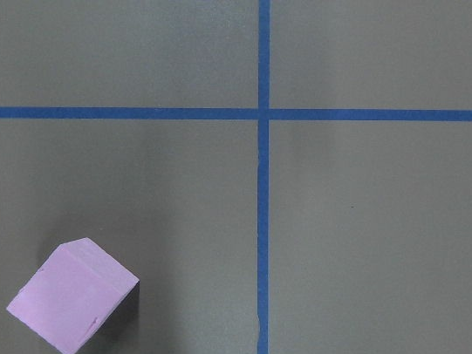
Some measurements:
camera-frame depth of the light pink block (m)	0.293
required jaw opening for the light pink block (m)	0.080
